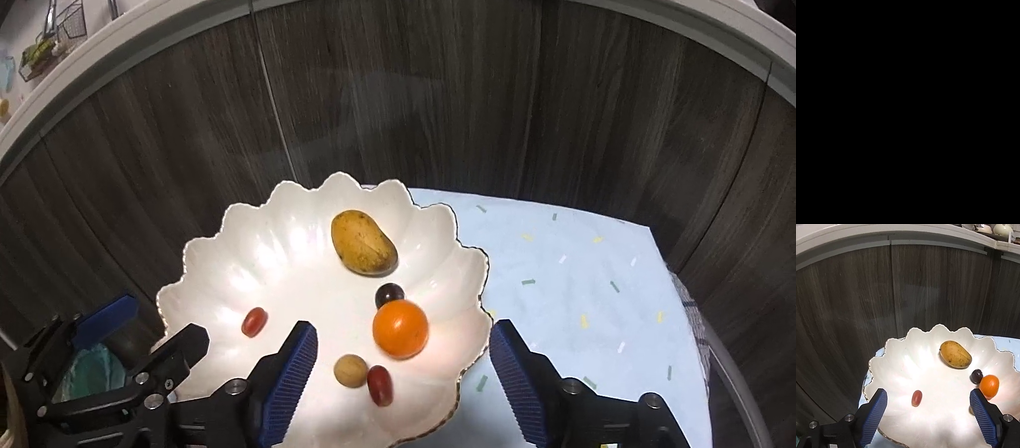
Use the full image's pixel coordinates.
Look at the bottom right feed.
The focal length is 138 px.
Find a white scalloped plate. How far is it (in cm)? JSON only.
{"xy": [908, 359], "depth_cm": 28.8}
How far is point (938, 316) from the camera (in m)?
0.489
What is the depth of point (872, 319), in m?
0.355
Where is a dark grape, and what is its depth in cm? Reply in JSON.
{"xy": [976, 375], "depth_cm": 26.3}
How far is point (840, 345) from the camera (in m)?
0.338
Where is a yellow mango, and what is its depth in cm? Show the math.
Position in the image: (955, 353)
Opposite edges: (942, 343), (966, 367)
Size in the image = √((966 − 942)² + (367 − 343)²) = 34 px
Actual size ≈ 7.5 cm
Distance = focal length × actual size / size in the image = 138 × 7.5 / 34 = 30.4 cm
